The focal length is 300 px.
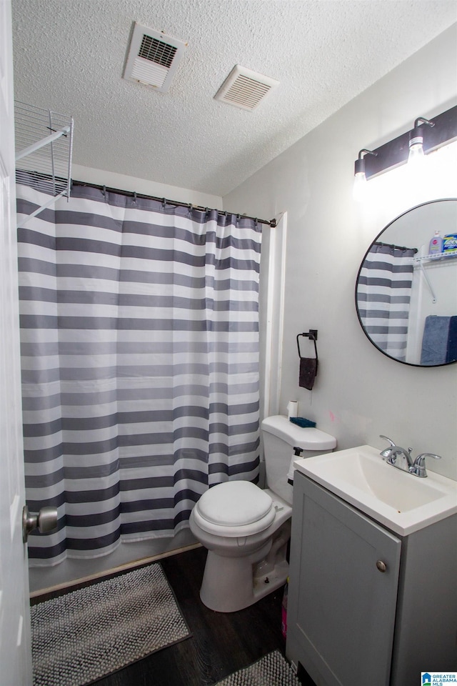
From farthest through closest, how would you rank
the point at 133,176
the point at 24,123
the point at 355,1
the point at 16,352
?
the point at 133,176
the point at 24,123
the point at 355,1
the point at 16,352

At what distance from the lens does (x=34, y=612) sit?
144 cm

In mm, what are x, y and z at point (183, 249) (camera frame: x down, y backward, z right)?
(-540, -1757, -263)

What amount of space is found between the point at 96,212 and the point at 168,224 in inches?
15.1

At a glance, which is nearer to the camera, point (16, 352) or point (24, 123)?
point (16, 352)

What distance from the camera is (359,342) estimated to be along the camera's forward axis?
1423 mm

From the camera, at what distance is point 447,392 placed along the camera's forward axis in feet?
3.55

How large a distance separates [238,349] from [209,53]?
1.40 m

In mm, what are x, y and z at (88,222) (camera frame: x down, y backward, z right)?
(-595, -1498, -690)

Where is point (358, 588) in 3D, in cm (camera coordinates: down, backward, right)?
(75, -93, 40)

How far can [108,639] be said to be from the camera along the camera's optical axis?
1329 mm

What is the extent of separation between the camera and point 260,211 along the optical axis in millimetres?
2121

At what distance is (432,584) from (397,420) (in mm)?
541

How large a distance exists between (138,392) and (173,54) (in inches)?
60.4

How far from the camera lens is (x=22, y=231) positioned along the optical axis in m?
1.34

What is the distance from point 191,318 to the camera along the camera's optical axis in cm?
183

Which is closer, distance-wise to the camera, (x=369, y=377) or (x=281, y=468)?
(x=369, y=377)

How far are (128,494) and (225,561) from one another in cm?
64

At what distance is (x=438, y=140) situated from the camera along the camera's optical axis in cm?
107

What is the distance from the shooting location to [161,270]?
171cm

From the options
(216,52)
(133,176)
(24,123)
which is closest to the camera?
(216,52)

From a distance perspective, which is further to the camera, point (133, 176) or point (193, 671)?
point (133, 176)

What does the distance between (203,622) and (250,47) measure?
2.47 m
